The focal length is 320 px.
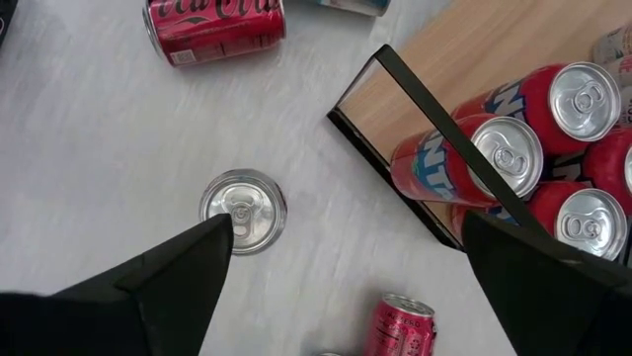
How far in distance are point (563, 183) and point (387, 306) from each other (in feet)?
0.607

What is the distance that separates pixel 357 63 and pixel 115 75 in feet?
0.847

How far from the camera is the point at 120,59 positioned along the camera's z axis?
32.8 cm

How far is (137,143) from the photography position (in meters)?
0.327

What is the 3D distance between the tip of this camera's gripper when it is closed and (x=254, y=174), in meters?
0.136

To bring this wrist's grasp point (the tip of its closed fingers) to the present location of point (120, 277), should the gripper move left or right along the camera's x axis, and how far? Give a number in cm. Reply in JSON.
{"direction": "left", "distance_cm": 4.9}

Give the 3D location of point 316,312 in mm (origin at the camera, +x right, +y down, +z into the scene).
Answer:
(1, 144, 345)

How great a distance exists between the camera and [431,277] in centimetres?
36.6

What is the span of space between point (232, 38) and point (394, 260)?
0.284 meters

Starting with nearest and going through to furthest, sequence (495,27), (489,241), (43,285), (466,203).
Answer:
(489,241), (466,203), (43,285), (495,27)

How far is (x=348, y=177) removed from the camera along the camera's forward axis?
35.8cm

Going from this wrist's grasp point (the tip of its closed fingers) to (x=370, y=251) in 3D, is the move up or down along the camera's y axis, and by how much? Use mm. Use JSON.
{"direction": "down", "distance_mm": 63}

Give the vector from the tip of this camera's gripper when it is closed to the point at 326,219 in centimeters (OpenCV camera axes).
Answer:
(0.1, 2.6, 24.3)

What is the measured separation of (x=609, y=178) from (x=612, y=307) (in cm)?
22.3

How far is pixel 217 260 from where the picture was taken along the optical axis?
9.2 centimetres

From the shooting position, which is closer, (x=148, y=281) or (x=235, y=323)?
(x=148, y=281)

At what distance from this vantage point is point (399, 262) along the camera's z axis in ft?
1.187

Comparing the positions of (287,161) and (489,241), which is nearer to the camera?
(489,241)

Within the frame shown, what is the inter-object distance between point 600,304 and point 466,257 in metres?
0.340

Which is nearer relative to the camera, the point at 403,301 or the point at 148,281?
the point at 148,281

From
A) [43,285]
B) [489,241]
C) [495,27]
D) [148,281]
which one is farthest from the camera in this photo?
[495,27]

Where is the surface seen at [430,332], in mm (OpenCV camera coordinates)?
(109, 146, 303)

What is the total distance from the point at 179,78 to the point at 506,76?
347 mm

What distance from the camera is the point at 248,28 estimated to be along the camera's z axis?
0.952 ft

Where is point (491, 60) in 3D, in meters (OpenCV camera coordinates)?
(0.186, -0.125, 0.338)

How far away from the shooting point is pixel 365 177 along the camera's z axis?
361mm

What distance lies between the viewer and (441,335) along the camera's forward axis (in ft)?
1.197
